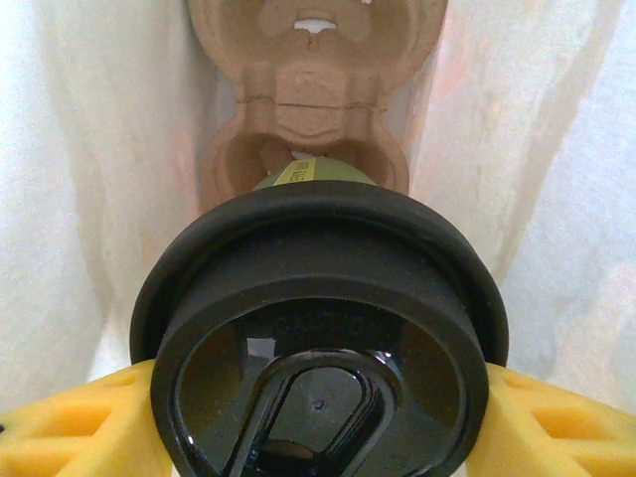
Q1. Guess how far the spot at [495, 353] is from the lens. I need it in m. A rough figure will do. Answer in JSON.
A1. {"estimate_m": 0.09}

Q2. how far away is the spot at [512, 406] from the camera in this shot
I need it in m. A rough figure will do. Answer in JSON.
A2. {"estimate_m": 0.07}

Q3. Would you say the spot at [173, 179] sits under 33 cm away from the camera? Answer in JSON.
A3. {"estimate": true}

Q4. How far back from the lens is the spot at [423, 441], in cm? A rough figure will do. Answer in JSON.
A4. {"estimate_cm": 8}

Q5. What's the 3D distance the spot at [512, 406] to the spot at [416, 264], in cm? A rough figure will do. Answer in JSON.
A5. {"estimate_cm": 3}

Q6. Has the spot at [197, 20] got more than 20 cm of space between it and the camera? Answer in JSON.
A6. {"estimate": false}

